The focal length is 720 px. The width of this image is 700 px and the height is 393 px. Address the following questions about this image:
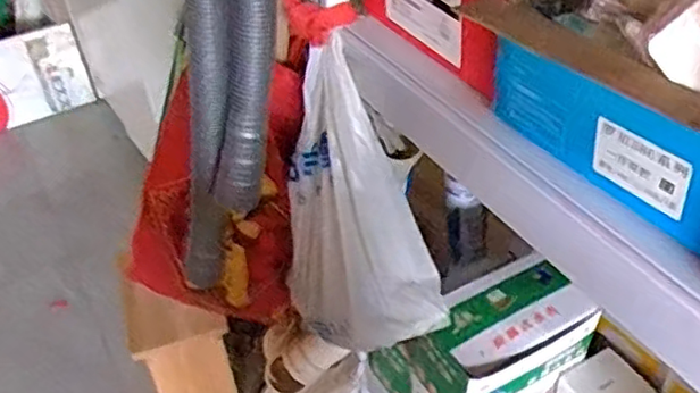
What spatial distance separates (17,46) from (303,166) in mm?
1934

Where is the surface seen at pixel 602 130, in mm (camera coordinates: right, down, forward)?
(144, -38, 412)

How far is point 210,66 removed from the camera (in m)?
0.56

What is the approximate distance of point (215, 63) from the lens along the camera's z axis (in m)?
0.56

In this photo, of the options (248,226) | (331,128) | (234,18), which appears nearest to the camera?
(234,18)

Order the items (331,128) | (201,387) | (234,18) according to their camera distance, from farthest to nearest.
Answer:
(201,387)
(331,128)
(234,18)

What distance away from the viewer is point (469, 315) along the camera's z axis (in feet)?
2.33

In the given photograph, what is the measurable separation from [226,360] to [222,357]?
0.02 metres

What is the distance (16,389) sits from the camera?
5.488 ft

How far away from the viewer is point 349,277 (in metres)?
0.68

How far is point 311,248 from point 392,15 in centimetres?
23.9

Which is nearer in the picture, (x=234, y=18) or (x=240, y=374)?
(x=234, y=18)

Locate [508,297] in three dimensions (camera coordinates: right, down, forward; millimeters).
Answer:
(160, 101, 729)

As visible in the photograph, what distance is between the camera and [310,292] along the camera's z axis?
0.72 metres

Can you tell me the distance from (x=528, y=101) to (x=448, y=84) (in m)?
0.09

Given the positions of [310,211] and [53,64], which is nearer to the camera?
[310,211]

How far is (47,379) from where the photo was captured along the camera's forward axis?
1.68 m

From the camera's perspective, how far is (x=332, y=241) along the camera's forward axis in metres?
0.68

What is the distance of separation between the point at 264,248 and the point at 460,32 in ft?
1.21

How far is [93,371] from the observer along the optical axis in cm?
166.0

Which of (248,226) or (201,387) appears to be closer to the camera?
(248,226)

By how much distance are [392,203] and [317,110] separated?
0.367ft

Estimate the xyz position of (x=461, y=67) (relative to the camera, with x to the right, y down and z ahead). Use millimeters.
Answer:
(83, -96, 536)
